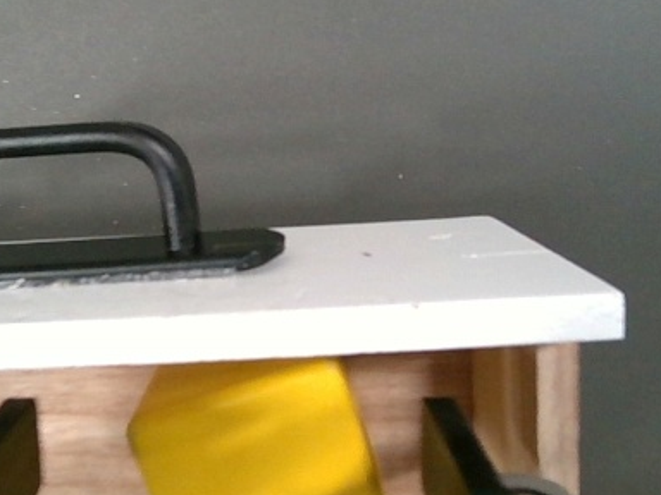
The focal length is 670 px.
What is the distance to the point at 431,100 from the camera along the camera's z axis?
0.974ft

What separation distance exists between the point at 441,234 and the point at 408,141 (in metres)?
0.129

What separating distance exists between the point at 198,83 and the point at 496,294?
0.197 meters

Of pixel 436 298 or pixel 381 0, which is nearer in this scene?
pixel 436 298

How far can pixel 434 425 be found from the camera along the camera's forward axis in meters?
0.142

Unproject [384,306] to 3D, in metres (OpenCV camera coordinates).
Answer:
(0.009, 0.010, 0.122)

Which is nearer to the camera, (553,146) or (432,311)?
(432,311)

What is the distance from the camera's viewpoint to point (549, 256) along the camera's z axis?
0.507ft

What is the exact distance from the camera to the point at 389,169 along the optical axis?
0.302 metres

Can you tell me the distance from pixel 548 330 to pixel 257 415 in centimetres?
6.1

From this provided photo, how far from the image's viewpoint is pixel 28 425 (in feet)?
0.470

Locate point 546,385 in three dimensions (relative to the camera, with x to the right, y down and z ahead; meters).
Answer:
(0.045, 0.029, 0.147)

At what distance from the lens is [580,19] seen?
11.64 inches

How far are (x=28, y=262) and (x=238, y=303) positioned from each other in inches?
2.07

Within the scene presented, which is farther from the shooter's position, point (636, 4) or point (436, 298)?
point (636, 4)

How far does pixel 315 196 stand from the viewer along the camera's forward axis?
30.2 centimetres

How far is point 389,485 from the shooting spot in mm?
206
